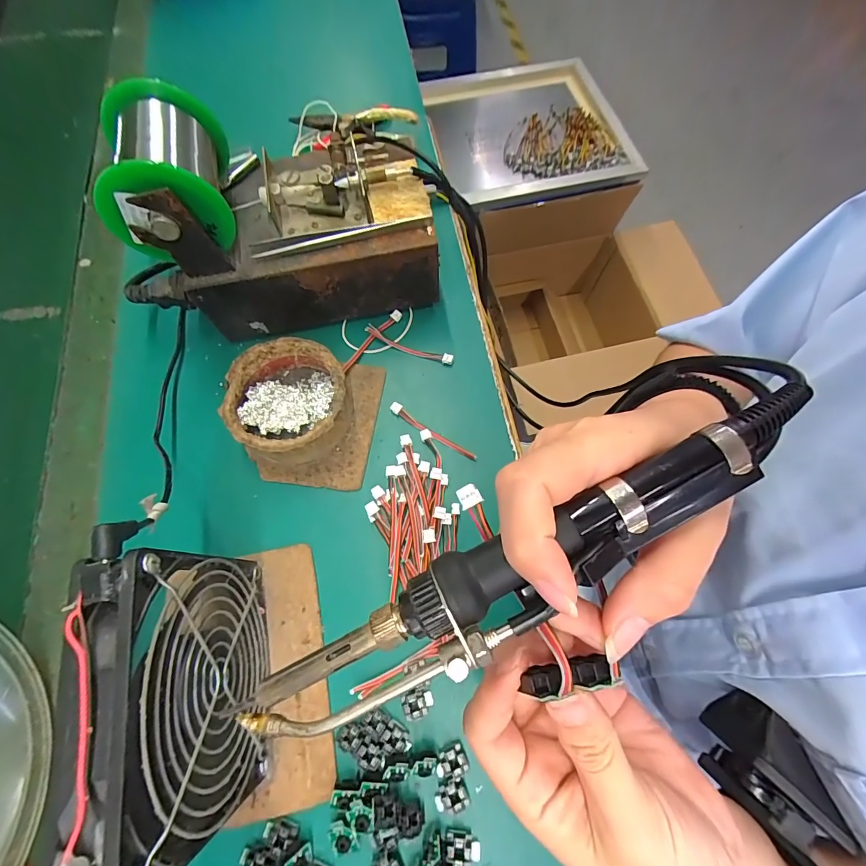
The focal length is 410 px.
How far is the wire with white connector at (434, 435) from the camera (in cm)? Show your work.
Opposite edges: (391, 404), (472, 460)
Actual size ≈ 7.5 cm
Size in pixels = √((472 − 391)² + (460 − 404)²) = 98 px
Depth = focal length × actual size ÷ size in pixels = 410 × 7.5 ÷ 98 = 31.4 cm
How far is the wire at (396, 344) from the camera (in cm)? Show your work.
Opposite edges: (363, 343), (454, 358)
Actual size ≈ 7.5 cm
Size in pixels = √((454 − 363)² + (358 − 343)²) = 92 px
Depth = focal length × actual size ÷ size in pixels = 410 × 7.5 ÷ 92 = 33.4 cm
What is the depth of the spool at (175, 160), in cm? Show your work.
Opposite edges: (157, 78), (157, 259)
Actual size ≈ 11.4 cm
Size in pixels = 259 − 78 = 181 px
Depth = focal length × actual size ÷ size in pixels = 410 × 11.4 ÷ 181 = 25.8 cm
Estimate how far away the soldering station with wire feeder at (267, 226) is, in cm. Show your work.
Opposite edges: (94, 208), (430, 208)
Actual size ≈ 24.6 cm
Size in pixels = 430 − 94 = 336 px
Depth = focal length × actual size ÷ size in pixels = 410 × 24.6 ÷ 336 = 30.0 cm
